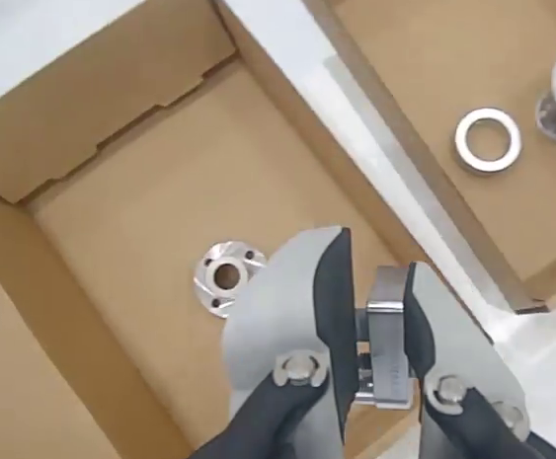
Distance from the point at (x=458, y=48) to the point at (x=504, y=30) in metres?

0.040

Which is farther from the spot the photo was taken from, the point at (x=370, y=324) or the point at (x=504, y=30)?

point at (x=504, y=30)

Can you tell how far the point at (x=175, y=125) is from the camera in metres?

0.381

Which is nearer in depth, the point at (x=270, y=446) or the point at (x=289, y=225)?

point at (x=270, y=446)

Depth to the point at (x=265, y=60), please. [metres]

0.337

Is the camera more than 0.2 m away from the point at (x=458, y=48)?

Yes.

If you stretched a string from the point at (x=370, y=324) straight to the point at (x=289, y=225), how long would it be in metres?

0.233

